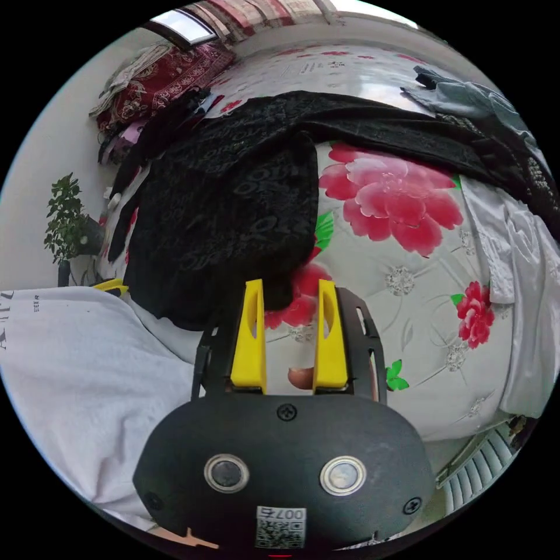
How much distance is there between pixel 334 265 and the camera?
0.742 ft

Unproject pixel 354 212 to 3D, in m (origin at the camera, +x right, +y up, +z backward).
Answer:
(0.112, 0.111, -0.220)

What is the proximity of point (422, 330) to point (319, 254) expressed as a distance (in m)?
0.19

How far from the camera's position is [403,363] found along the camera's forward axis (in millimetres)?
175

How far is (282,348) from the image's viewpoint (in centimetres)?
23.7

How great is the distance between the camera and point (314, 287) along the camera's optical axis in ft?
0.76

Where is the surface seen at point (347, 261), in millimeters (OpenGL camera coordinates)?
(94, 34, -220)

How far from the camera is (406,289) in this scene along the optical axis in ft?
0.61

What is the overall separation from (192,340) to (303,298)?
24.3 centimetres

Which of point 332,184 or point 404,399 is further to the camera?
point 332,184

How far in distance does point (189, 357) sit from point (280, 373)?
0.21 metres

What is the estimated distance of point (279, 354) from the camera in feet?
0.78

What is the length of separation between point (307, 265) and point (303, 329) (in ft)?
0.31

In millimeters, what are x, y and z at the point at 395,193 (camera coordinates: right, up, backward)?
(182, 147, -198)

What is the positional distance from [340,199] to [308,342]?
22.6 centimetres

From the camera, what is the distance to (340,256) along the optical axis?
0.734ft

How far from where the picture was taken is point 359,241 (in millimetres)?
216

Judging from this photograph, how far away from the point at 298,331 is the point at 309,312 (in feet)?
0.10

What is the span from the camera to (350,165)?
22.7cm
